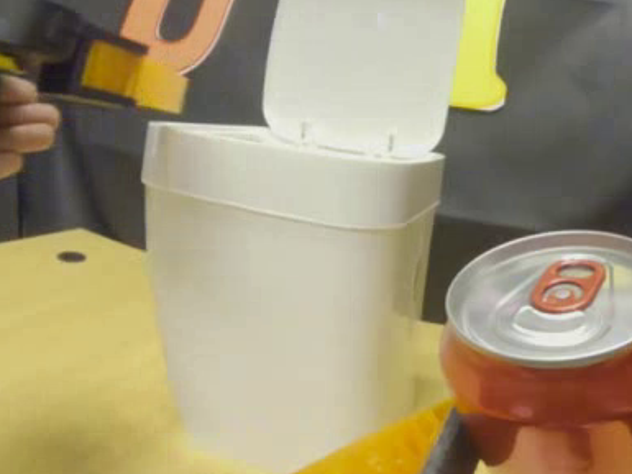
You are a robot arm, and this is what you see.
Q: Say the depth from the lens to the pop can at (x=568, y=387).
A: Somewhere near 95 mm.
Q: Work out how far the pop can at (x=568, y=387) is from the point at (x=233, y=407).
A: Estimated: 356 mm.
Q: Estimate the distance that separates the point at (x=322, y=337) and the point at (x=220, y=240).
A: Straight line: 98 mm.
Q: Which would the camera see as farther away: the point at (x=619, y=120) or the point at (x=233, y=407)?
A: The point at (x=619, y=120) is further away.
